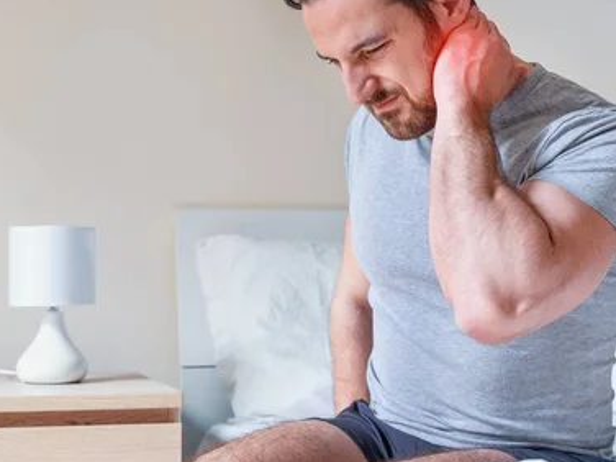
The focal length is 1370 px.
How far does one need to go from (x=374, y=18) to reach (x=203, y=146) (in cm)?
170

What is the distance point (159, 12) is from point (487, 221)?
1956 mm

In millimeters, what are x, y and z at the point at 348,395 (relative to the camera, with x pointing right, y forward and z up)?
(59, 2006, -241)

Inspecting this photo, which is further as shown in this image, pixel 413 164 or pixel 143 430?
pixel 143 430

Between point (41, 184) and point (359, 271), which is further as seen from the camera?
point (41, 184)

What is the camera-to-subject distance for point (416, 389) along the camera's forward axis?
5.66 ft

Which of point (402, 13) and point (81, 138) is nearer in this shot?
point (402, 13)

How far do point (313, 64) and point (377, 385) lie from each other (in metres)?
1.72

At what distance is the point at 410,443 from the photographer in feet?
5.56

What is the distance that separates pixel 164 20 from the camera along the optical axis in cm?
334

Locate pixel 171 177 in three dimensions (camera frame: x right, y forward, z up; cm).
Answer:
(-33, 335, 13)

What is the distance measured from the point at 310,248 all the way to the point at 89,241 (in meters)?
0.54

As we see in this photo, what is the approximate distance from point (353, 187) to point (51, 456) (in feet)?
3.36

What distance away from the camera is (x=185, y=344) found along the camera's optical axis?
10.7 ft

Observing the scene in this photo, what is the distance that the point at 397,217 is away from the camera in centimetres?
179

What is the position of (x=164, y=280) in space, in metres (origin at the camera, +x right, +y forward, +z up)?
(-0.35, 3.34, -0.12)

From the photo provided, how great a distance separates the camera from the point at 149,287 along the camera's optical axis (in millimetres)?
3339

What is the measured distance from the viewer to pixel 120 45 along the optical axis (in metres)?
3.31

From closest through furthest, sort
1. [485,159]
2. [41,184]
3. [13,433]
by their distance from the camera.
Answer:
[485,159], [13,433], [41,184]

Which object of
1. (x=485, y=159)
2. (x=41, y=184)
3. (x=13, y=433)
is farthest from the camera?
(x=41, y=184)

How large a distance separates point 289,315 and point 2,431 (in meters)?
0.71

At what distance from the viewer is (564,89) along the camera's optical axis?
69.6 inches

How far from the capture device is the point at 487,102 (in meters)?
1.71
